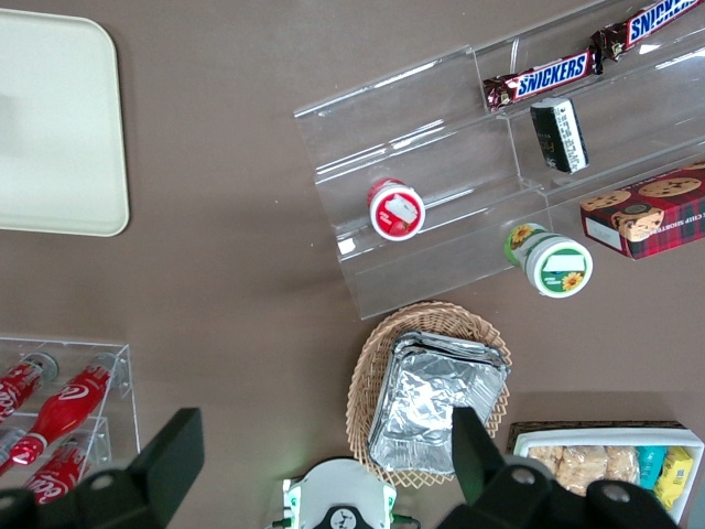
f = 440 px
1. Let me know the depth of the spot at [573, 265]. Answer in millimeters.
365
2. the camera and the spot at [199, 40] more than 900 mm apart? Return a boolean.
False
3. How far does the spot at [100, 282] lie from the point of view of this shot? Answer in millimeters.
606
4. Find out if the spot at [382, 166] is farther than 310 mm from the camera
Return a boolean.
True
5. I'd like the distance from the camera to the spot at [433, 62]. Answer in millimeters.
534
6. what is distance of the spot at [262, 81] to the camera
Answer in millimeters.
533
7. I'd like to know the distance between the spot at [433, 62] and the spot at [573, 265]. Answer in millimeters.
310
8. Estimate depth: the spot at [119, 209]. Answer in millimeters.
570
